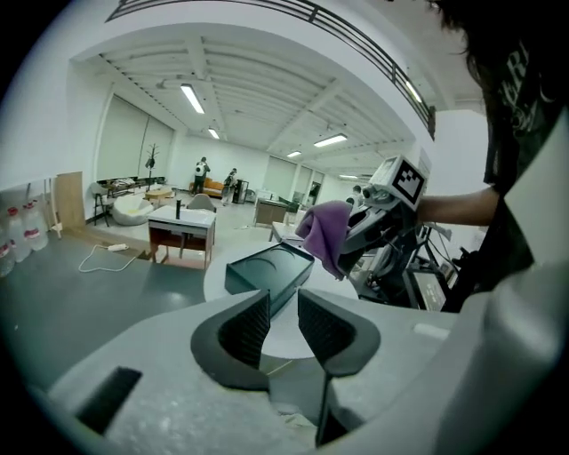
(1) Tell me how far into the scene the box @ (267, 277) sits, measured from the camera.
A) 30.3 cm B) 82.2 cm C) 49.9 cm D) 18.4 cm
Solution: A
(2) What's nearer the camera in this picture, point (220, 271) or the cloth @ (324, 232)?
A) the cloth @ (324, 232) B) point (220, 271)
Solution: A
(3) Which has the larger depth value, point (193, 227) or point (377, 207)?
A) point (377, 207) B) point (193, 227)
Solution: B
